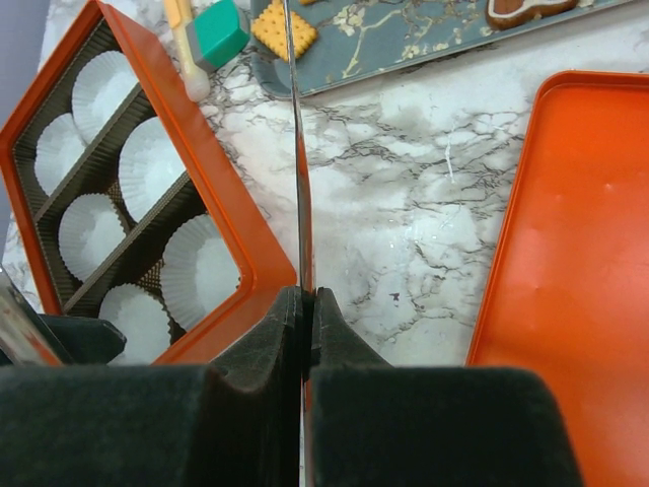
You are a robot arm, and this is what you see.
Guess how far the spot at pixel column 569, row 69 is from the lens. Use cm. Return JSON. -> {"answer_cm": 22.5}
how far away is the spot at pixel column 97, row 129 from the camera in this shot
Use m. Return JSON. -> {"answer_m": 0.412}
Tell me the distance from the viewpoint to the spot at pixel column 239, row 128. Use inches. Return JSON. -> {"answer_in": 13.2}
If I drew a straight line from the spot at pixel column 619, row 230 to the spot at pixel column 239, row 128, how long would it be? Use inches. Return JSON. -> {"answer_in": 10.9}
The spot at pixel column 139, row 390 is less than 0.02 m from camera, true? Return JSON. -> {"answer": false}
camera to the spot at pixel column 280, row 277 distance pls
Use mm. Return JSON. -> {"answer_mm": 277}
